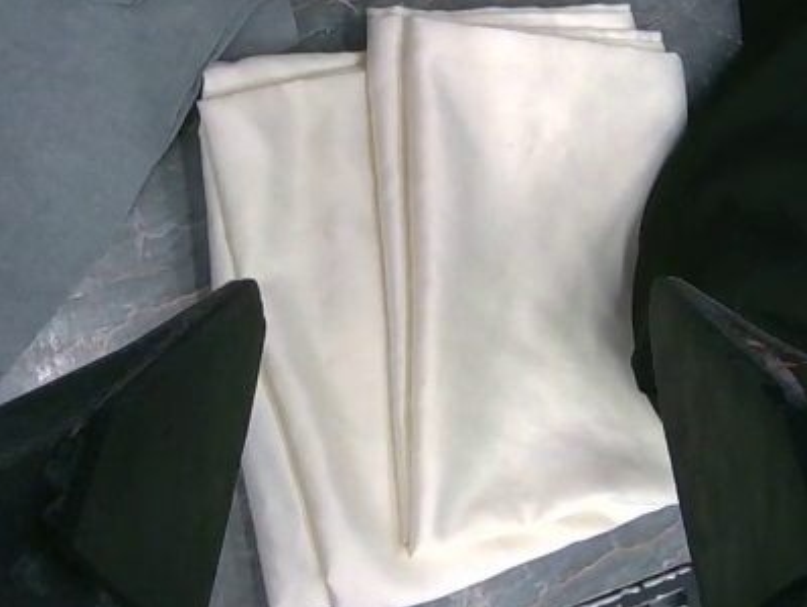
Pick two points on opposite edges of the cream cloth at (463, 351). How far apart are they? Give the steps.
Physical size ≈ 24.6 cm
Edge pixels: (433, 13), (484, 579)
Size in the image = √((484 − 433)² + (579 − 13)²) = 568 px
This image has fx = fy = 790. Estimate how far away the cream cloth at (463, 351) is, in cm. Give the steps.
Distance = focal length × physical size / size in the image = 790 × 24.6 / 568 = 34.2 cm
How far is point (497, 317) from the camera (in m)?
0.348
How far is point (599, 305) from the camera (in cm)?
36.9
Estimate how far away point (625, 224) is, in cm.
37.6
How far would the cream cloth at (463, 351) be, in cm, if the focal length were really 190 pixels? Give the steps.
Distance = focal length × physical size / size in the image = 190 × 24.6 / 568 = 8.2 cm
